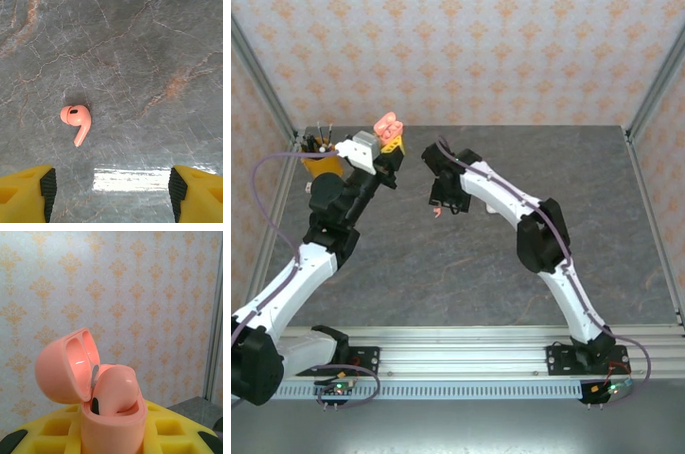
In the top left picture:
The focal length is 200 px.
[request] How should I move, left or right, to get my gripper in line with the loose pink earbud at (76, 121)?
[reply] The loose pink earbud at (76, 121)? left.
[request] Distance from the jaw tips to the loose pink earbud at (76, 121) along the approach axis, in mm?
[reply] Looks like 50 millimetres.
